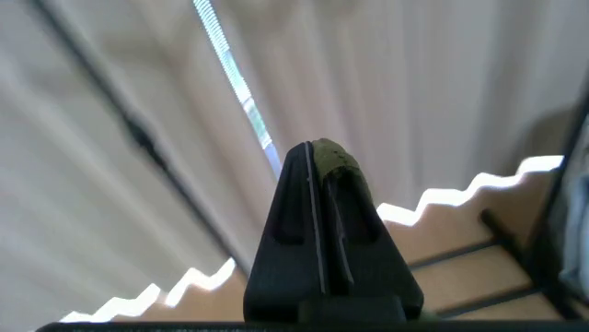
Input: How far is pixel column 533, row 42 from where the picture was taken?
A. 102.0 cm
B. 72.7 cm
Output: B. 72.7 cm
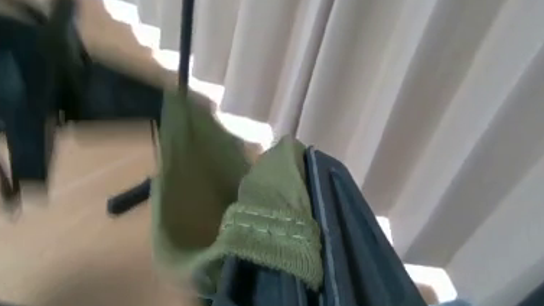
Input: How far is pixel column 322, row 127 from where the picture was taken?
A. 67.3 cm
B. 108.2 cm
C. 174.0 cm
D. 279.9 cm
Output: B. 108.2 cm
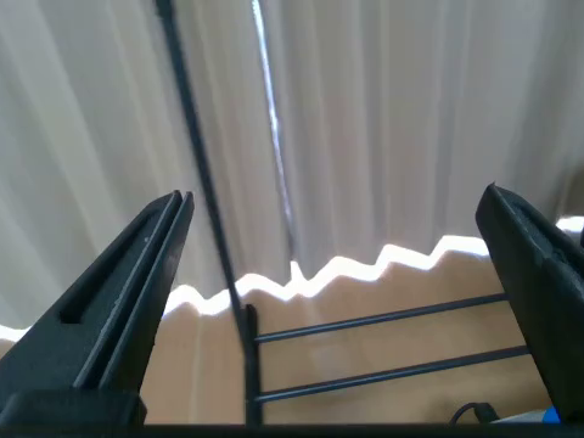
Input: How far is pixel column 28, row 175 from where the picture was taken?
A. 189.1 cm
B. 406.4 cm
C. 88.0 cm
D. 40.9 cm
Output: C. 88.0 cm
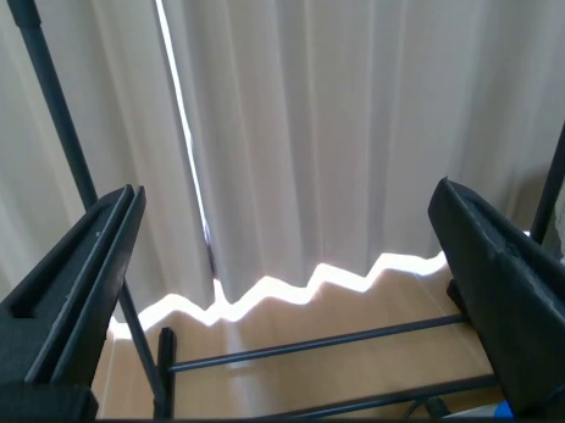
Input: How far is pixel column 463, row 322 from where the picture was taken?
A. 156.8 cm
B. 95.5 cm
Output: B. 95.5 cm
